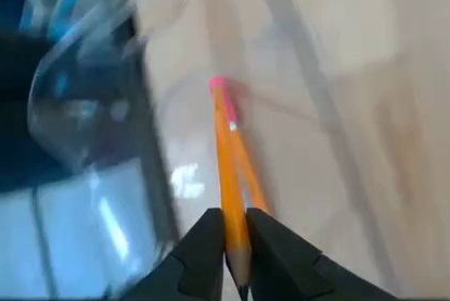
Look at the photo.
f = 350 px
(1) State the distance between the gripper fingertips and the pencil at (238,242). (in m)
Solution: Roughly 0.014 m.
